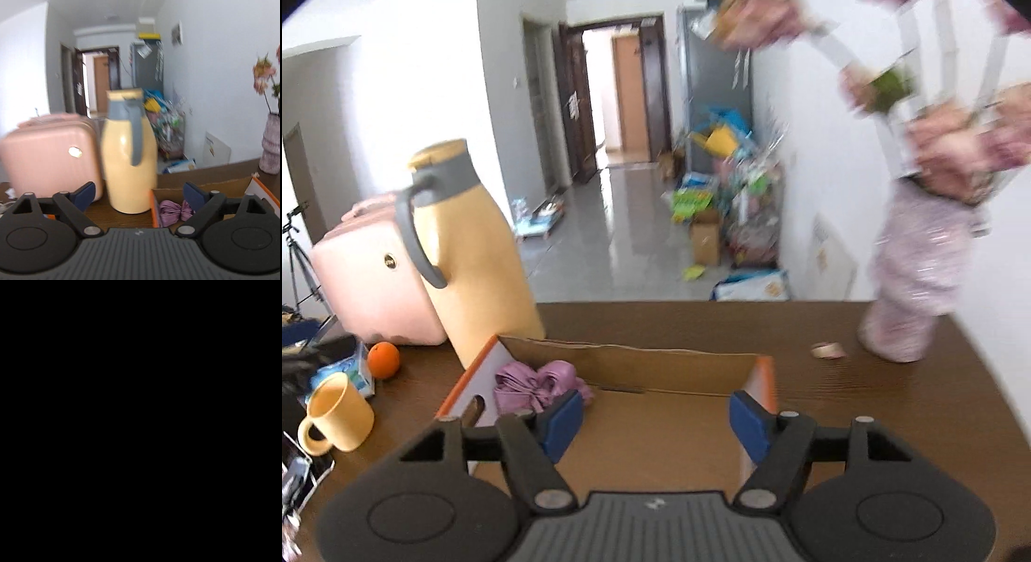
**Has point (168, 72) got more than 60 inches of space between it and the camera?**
yes

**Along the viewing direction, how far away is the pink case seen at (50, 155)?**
14 inches

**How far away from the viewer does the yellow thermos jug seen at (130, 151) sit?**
13 inches

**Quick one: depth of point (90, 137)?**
15 inches

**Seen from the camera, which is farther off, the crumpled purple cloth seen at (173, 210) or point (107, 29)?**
point (107, 29)

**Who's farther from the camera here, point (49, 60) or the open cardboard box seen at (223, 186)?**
point (49, 60)

